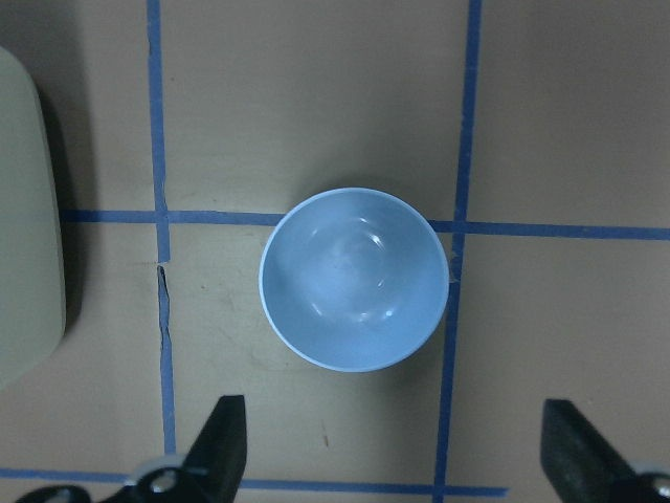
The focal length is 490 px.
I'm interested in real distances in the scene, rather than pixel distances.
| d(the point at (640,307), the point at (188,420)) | 0.40 m |
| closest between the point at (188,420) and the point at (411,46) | the point at (411,46) |
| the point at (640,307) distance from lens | 0.40 m |
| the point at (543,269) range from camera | 0.40 m |
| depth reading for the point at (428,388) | 0.42 m |
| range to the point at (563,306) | 0.40 m |
